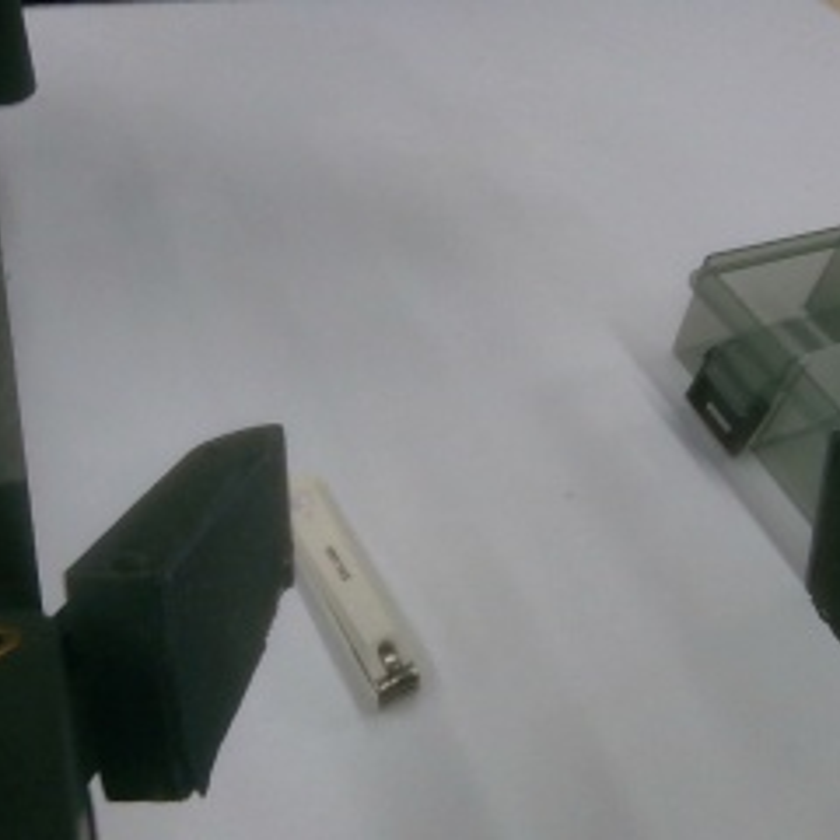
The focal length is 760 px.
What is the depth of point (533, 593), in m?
0.207
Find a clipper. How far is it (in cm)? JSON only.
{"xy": [344, 586], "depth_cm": 19.4}
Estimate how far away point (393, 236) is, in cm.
29.9
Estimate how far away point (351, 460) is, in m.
0.229
